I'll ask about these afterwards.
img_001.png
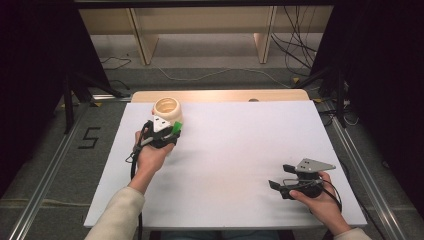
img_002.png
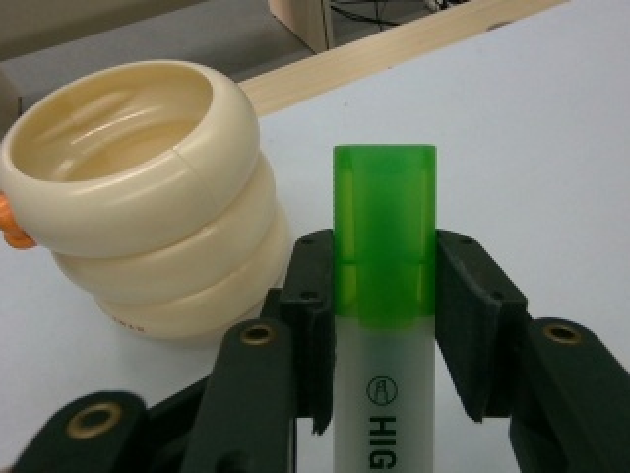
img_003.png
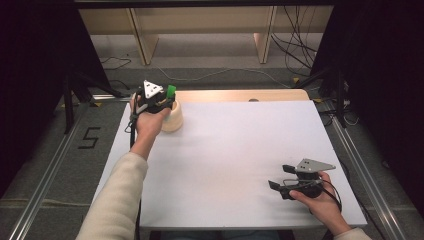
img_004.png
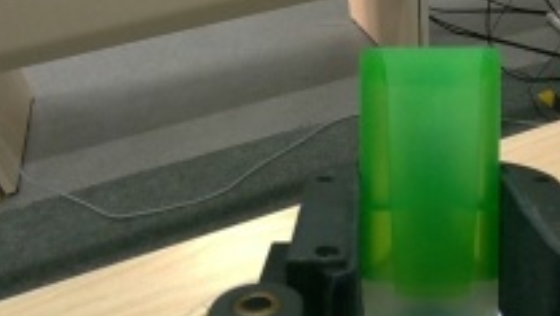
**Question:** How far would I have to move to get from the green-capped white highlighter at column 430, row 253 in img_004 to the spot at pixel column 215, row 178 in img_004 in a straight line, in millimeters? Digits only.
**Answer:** 1513

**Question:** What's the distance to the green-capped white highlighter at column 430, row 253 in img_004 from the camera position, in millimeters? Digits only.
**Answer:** 89

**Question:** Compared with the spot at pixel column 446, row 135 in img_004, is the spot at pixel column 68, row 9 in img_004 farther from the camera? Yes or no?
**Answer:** yes

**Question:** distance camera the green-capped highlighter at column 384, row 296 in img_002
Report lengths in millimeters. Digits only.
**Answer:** 90

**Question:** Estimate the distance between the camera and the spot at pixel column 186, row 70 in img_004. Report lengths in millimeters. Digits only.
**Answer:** 2091

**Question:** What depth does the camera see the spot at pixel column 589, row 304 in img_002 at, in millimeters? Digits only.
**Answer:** 198

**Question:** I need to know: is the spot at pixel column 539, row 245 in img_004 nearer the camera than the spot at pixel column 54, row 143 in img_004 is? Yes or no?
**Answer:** yes

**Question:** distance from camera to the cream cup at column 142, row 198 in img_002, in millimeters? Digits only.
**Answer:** 149

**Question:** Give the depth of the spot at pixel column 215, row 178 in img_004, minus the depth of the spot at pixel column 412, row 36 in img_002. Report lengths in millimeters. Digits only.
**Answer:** 1165

